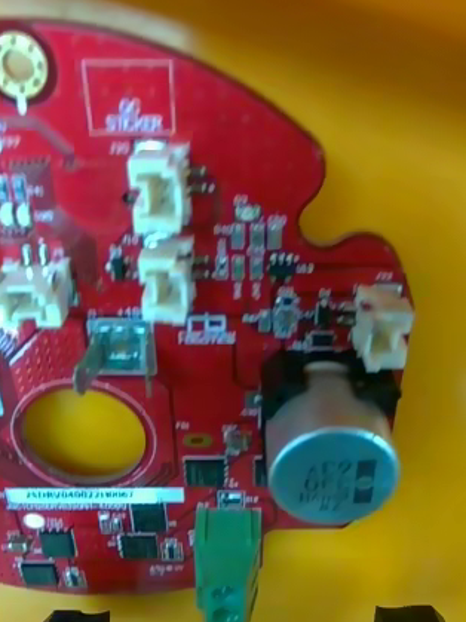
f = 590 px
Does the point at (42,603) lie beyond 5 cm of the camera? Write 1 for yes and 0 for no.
1
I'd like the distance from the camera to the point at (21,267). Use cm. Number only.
7.3
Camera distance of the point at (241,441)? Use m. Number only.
0.086
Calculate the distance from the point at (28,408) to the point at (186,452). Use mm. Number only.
24
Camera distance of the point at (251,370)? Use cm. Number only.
8.0
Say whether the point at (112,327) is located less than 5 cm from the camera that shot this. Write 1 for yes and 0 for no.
0
